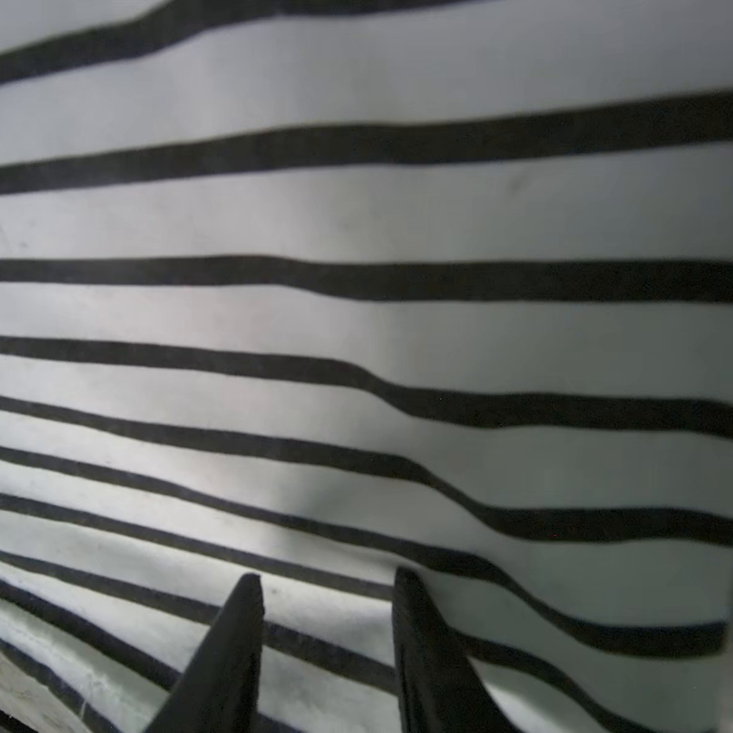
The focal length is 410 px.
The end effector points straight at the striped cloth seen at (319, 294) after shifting 0.0 cm right and 6.7 cm up.
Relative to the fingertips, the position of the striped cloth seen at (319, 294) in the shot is higher.
